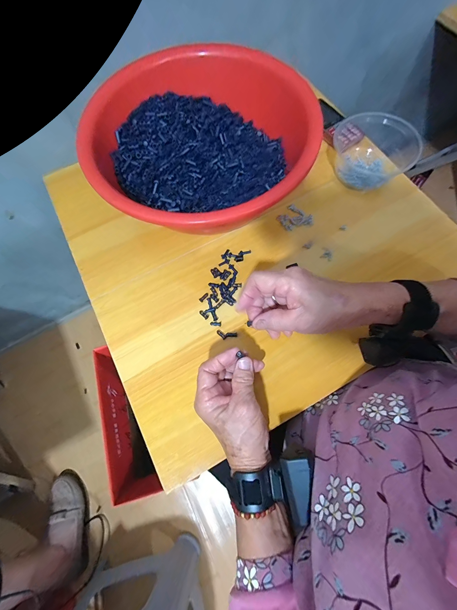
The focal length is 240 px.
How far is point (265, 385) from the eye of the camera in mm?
348

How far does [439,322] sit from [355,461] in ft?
0.553

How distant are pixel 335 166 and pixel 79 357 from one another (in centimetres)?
96.7

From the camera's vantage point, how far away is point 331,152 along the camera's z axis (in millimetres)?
469

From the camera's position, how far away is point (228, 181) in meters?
0.412

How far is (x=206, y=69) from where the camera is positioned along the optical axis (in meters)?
0.417

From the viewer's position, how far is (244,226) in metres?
0.432

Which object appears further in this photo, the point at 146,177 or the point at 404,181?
the point at 404,181

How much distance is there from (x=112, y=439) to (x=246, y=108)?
79.8 centimetres

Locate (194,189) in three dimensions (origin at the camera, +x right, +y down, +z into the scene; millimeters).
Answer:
(-58, -196, 413)

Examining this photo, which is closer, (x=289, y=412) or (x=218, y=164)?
(x=289, y=412)

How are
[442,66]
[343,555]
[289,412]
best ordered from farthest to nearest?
[442,66] > [289,412] > [343,555]

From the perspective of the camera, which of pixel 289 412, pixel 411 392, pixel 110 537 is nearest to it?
pixel 411 392

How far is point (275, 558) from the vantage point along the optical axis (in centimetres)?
23.6

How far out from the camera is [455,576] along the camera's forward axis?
0.459ft

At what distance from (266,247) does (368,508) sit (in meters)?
0.343

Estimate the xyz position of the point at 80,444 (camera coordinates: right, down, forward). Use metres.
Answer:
(-0.484, 0.454, 0.797)

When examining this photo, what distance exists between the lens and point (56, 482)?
712 millimetres

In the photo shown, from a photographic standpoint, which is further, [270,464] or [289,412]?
[289,412]

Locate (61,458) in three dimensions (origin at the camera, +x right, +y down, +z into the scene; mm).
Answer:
(-533, 488, 777)

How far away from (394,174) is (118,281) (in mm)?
526

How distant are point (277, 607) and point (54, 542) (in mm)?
762

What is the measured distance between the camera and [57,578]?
24.37 inches
